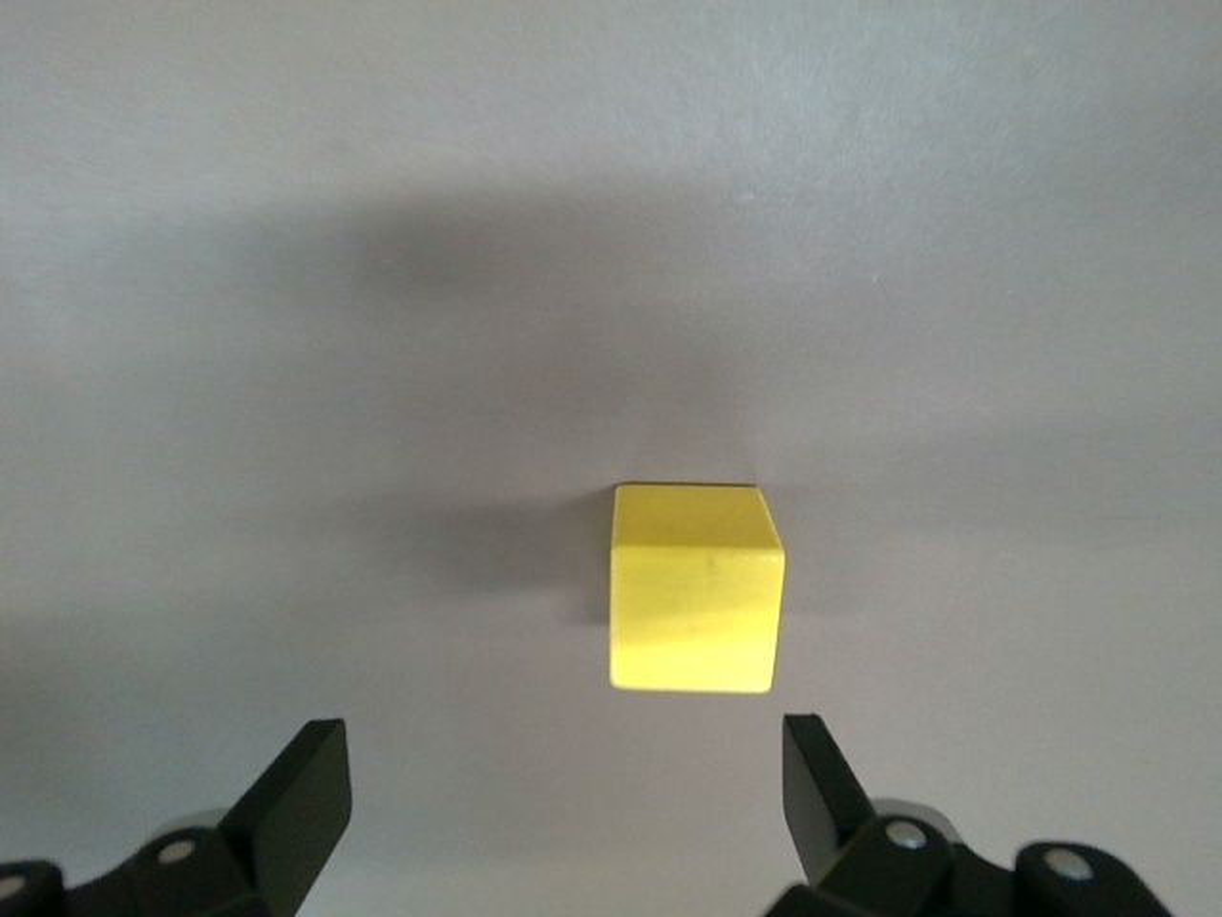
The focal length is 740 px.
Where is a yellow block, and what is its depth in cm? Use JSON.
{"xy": [697, 554], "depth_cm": 20.6}
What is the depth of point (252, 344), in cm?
23.6
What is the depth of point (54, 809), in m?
0.310
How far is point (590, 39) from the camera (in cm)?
20.2
